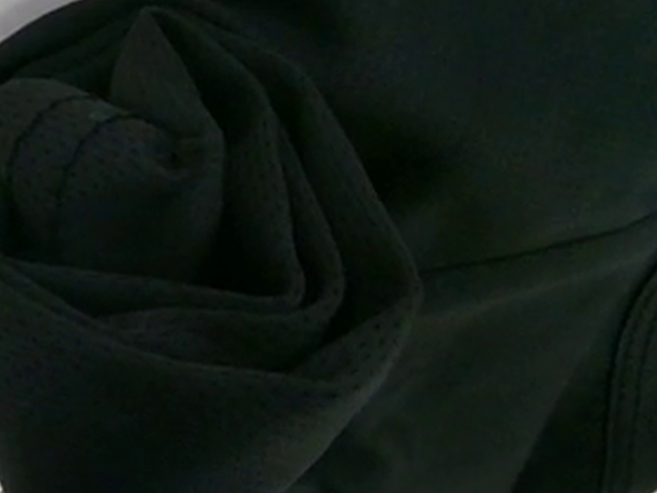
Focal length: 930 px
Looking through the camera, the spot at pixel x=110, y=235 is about 10.4 centimetres away.
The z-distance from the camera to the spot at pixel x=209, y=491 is 9.9 centimetres.
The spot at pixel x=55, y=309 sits 9.4 centimetres from the camera.
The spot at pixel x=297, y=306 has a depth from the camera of 10.8 centimetres.
